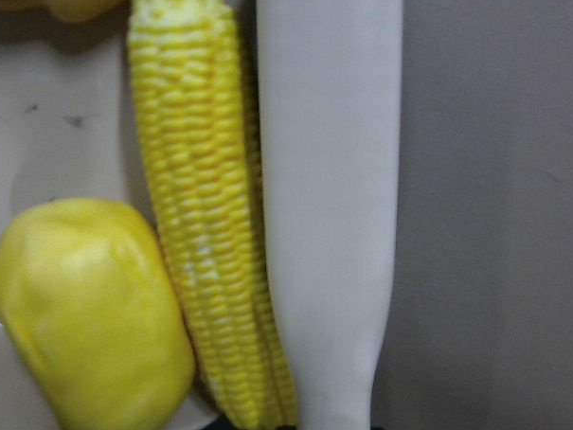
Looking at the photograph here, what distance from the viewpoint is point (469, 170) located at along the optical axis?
0.619 feet

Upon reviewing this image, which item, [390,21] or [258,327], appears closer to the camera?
[390,21]

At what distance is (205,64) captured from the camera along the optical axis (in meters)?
0.14

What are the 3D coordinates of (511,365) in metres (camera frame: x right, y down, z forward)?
(0.108, 0.072, 0.208)

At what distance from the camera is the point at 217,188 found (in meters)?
0.14

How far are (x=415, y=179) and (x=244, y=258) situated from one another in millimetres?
86

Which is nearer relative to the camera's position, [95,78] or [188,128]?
[188,128]

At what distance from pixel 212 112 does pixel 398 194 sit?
0.305ft

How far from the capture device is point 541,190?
0.19m

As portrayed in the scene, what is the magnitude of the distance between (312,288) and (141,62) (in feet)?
0.28

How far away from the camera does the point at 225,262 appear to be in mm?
148

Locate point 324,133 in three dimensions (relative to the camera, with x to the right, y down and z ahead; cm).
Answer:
(1.0, -2.1, 11.4)

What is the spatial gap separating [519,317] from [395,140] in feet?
0.44

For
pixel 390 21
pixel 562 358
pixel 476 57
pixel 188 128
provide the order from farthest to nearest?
1. pixel 562 358
2. pixel 476 57
3. pixel 188 128
4. pixel 390 21

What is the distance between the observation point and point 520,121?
184mm

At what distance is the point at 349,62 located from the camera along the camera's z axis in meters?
0.11

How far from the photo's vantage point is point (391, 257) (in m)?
0.12

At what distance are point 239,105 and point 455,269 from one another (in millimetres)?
123

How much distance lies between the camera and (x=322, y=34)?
0.361ft

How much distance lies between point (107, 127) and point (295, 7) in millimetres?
108

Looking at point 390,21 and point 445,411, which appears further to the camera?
point 445,411

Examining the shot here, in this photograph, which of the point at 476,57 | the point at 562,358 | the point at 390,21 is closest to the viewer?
the point at 390,21

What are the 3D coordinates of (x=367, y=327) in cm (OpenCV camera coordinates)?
(2.3, 3.2, 12.3)
